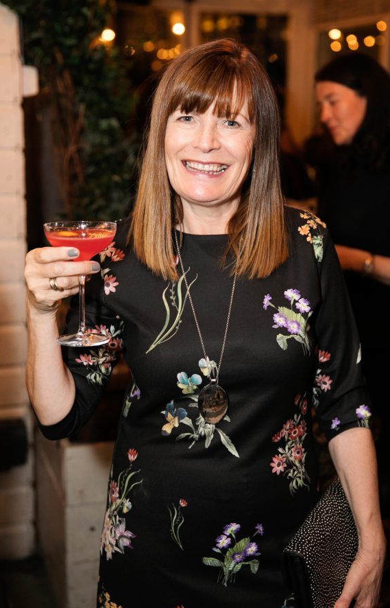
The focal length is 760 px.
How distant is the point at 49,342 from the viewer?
148 cm

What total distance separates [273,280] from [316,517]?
1.61 feet

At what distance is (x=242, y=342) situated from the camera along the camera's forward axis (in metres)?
1.53

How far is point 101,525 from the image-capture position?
2594 millimetres

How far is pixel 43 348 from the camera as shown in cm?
148

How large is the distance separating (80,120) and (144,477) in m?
2.08

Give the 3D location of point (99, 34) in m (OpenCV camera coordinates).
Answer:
(-0.40, -1.11, 3.18)

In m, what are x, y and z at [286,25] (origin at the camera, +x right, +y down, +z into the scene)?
(0.94, -2.85, 7.88)

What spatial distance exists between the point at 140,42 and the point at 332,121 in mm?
918

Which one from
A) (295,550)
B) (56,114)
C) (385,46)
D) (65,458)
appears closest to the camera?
(295,550)

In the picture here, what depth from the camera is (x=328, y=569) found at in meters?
1.50

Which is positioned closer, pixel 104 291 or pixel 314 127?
pixel 104 291

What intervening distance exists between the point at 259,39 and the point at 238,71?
21.9ft

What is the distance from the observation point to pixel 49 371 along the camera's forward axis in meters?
1.49

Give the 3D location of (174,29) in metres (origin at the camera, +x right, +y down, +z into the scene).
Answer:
(-0.20, -2.67, 7.50)

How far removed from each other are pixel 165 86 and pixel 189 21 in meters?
6.38

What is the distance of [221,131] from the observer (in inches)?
61.6

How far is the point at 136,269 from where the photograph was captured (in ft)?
5.27

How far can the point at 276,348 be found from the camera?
60.0 inches

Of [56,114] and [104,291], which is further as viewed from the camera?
[56,114]

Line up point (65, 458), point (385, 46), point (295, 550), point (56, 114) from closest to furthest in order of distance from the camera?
point (295, 550), point (65, 458), point (56, 114), point (385, 46)

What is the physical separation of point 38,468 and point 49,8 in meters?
1.81
